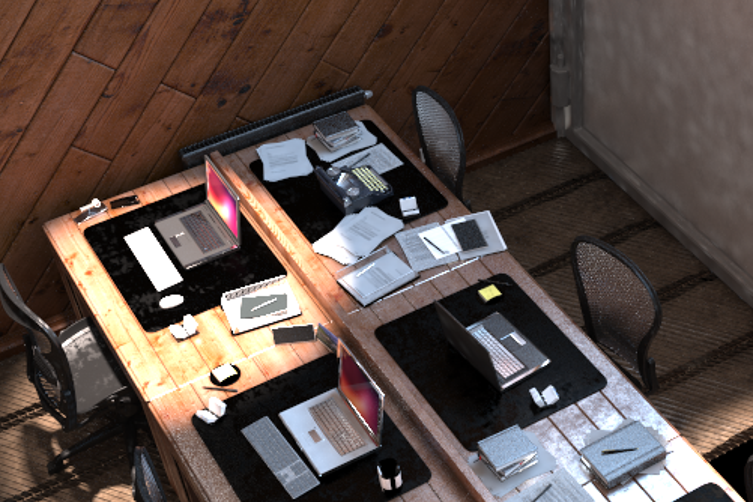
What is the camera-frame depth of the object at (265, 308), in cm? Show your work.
Opposite edges: (225, 315), (295, 294)
True size parallel to the image plane ≈ 32.1 cm
Size in pixels = √((295 − 225)² + (315 − 294)²) = 73 px
Focal length ≈ 1330 px
Depth = focal length × true size ÷ size in pixels = 1330 × 32.1 ÷ 73 = 584.8 cm
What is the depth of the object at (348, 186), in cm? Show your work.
Opposite edges: (321, 187), (391, 187)
True size parallel to the image plane ≈ 33.5 cm
Size in pixels = 391 − 321 = 70 px
Depth = focal length × true size ÷ size in pixels = 1330 × 33.5 ÷ 70 = 636.5 cm
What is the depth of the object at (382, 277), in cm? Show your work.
Opposite edges: (350, 295), (404, 261)
True size parallel to the image plane ≈ 28.5 cm
Size in pixels = √((404 − 350)² + (295 − 261)²) = 64 px
Depth = focal length × true size ÷ size in pixels = 1330 × 28.5 ÷ 64 = 592.3 cm
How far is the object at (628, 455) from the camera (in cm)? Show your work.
Opposite edges: (593, 477), (657, 437)
True size parallel to the image plane ≈ 29.8 cm
Size in pixels = √((657 − 593)² + (477 − 437)²) = 75 px
Depth = focal length × true size ÷ size in pixels = 1330 × 29.8 ÷ 75 = 528.5 cm
